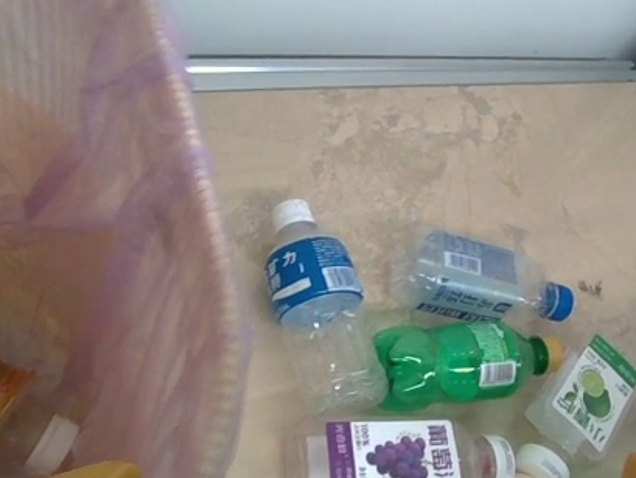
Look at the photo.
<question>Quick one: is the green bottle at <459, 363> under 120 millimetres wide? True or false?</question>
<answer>true</answer>
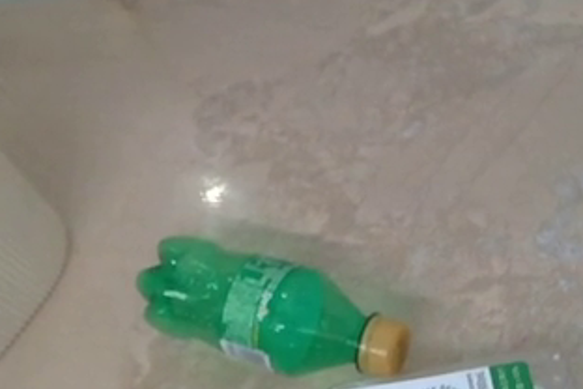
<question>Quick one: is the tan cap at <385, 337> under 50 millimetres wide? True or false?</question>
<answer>true</answer>
